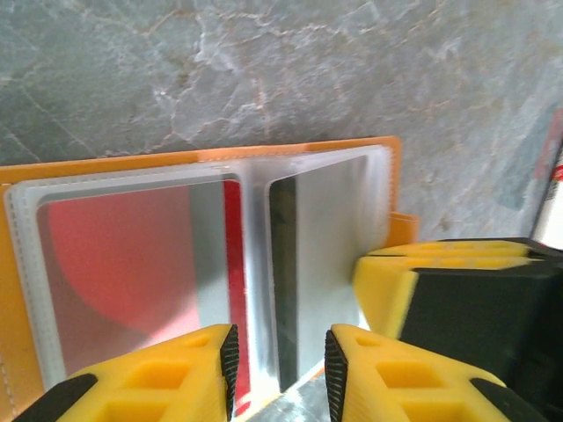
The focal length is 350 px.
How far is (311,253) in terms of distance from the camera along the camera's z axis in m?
0.127

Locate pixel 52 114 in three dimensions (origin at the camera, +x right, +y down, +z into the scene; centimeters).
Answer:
(-5.5, -2.4, 8.4)

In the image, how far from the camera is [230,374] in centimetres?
8.5

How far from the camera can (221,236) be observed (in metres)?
0.109

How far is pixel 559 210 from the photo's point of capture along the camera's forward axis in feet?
1.049

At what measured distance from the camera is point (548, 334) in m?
0.102

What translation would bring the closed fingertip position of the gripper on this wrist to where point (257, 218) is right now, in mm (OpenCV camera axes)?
(-8, -32, 22)

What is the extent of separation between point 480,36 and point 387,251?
15.1 cm

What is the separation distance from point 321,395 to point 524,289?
11.0 cm

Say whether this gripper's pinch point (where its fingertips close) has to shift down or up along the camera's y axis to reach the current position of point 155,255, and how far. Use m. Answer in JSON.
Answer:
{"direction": "up", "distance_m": 0.023}

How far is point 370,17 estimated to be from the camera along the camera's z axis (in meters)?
0.145

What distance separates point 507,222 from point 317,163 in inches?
9.40

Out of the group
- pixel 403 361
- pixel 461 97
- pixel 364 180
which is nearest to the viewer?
pixel 403 361

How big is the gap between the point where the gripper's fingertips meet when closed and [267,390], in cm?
5.0

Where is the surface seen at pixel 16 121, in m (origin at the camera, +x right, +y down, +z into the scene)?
(-0.061, -0.021, 0.080)

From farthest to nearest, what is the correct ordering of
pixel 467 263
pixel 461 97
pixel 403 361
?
1. pixel 461 97
2. pixel 467 263
3. pixel 403 361

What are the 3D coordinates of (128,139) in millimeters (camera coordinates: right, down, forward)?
(-41, -20, 95)

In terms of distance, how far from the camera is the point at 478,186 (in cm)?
23.7

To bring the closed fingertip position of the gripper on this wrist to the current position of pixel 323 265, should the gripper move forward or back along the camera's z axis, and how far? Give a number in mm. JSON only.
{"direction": "forward", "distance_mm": 39}

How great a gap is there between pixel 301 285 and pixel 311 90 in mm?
74

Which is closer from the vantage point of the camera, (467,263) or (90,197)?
(90,197)

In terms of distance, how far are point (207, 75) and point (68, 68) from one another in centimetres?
3.7

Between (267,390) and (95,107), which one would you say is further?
(267,390)

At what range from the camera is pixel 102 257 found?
8.8cm

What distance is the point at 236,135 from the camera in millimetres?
116

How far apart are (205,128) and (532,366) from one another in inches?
4.84

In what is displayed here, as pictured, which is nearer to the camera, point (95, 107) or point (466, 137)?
point (95, 107)
